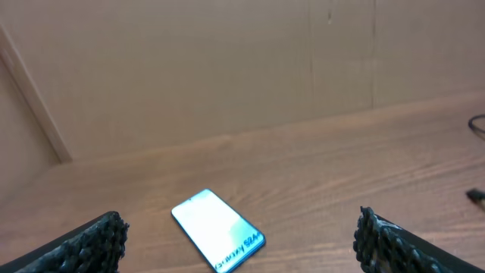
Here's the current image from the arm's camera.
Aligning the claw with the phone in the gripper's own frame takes two centimetres to the left and nineteen centimetres down.
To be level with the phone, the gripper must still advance sixteen centimetres.
